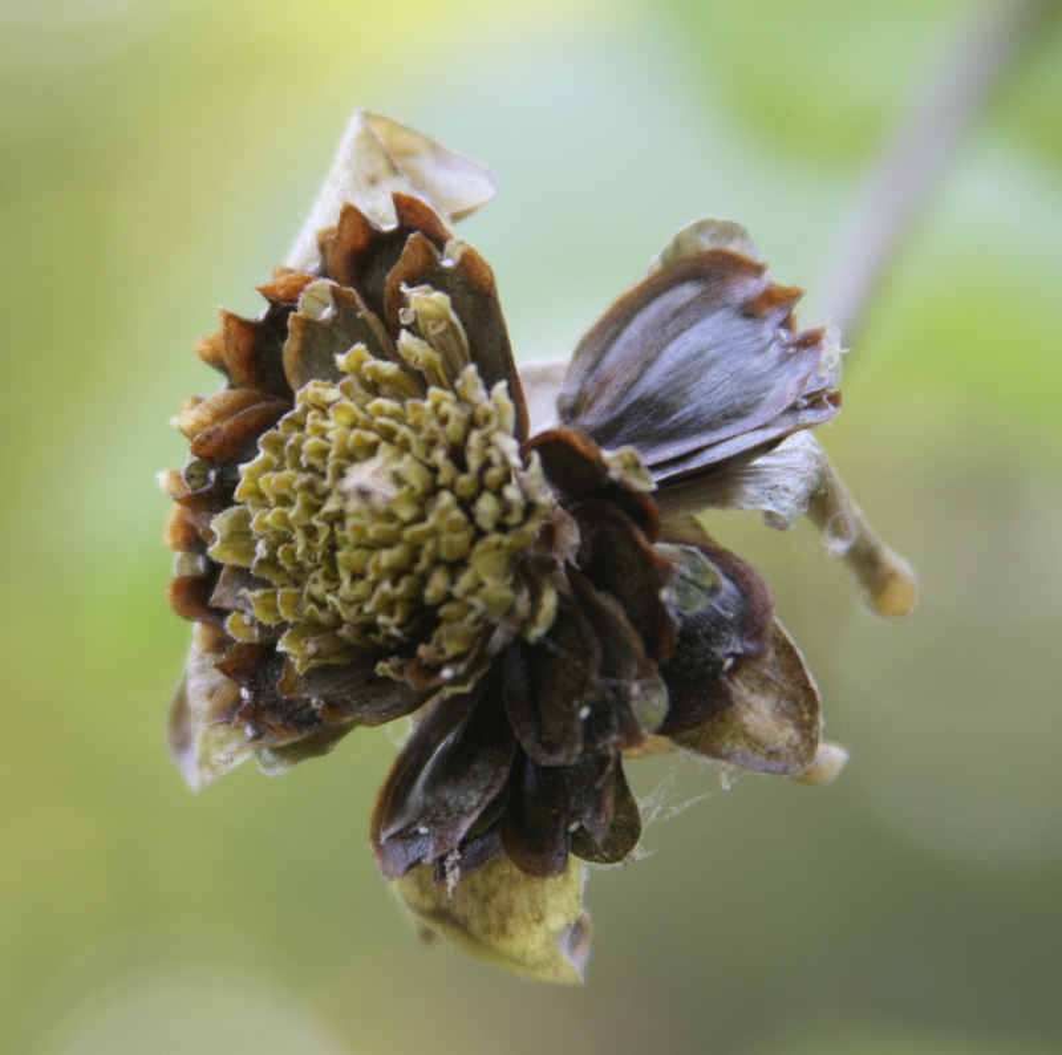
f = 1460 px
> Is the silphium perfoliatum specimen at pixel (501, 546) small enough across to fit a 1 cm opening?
no
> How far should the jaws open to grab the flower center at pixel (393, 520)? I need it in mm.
roughly 12 mm
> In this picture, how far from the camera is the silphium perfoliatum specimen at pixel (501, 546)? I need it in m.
Somewhere near 0.051 m.
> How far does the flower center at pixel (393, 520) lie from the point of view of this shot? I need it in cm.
That's 5.1 cm.
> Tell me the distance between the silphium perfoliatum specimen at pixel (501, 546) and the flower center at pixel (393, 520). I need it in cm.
That's roughly 0.4 cm.
